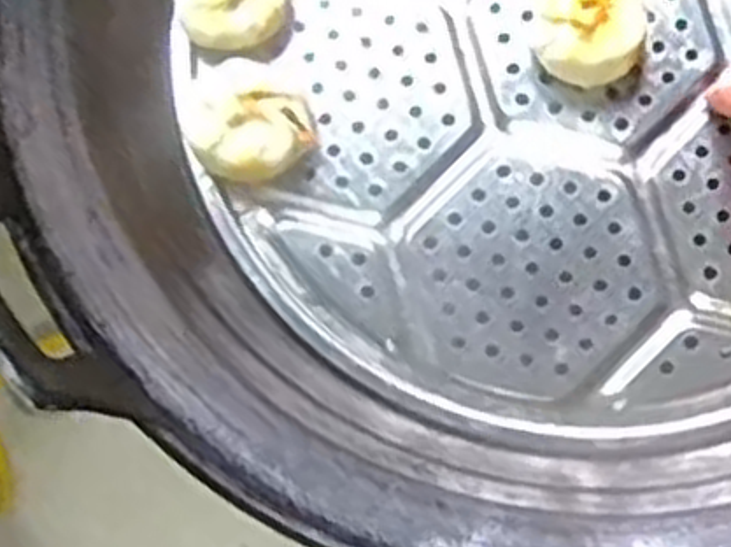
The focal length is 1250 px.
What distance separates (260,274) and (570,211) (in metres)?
0.17

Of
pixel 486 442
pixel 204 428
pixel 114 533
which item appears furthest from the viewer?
pixel 114 533

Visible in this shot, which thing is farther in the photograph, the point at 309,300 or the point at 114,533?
the point at 114,533

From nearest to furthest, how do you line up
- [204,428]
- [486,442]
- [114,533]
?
[204,428] → [486,442] → [114,533]

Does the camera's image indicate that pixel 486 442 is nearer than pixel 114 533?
Yes

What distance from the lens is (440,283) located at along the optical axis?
0.65m

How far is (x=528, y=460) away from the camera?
0.61 meters

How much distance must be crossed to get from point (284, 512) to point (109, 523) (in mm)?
757

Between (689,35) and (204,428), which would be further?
(689,35)

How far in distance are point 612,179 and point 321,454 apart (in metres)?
0.22

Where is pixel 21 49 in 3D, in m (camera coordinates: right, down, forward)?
(-0.160, -0.104, 0.606)

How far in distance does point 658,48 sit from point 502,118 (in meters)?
0.09

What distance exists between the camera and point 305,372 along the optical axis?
24.45 inches

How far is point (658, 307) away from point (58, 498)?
31.10 inches

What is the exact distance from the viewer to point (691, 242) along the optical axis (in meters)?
0.64

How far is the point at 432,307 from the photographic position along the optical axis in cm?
65.0

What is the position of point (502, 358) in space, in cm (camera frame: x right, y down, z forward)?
(7.0, 4.4, 63.9)

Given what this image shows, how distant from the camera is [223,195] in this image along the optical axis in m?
0.67

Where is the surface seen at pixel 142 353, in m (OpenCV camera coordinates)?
(-0.098, 0.036, 0.570)

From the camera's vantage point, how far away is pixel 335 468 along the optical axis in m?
0.56

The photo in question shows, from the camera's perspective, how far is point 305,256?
660 mm

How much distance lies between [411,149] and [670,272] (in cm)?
15.1

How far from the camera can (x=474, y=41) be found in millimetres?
677
